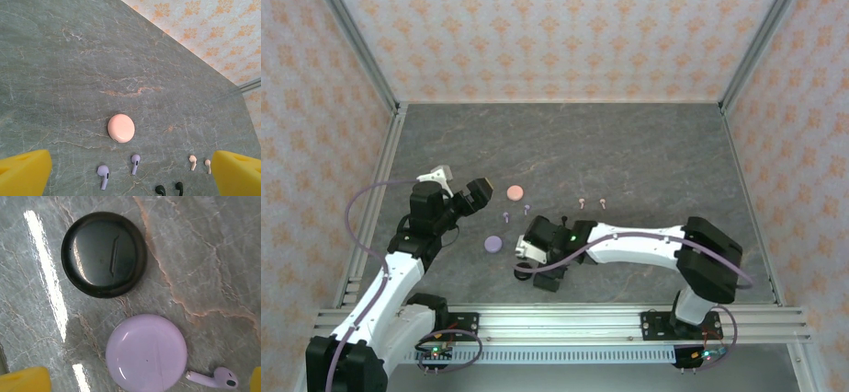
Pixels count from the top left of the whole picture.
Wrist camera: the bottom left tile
Q1. Could a parallel gripper set to 8.7 cm close around the black case located at (104, 254)?
A1. yes

Q2. Tell me how far into the scene the black case located at (104, 254) sits, measured from the camera. Tell me briefly.
A2. Roughly 11.4 cm.

Q3. Please estimate how far the lone lavender bud located at (211, 378) lies from the black case located at (104, 254). Tell me briefly.
A3. Straight line: 10.7 cm.

Q4. What's the range from the camera to the lone lavender bud located at (211, 378)? Tell me briefly.
A4. Looks like 14.1 cm.

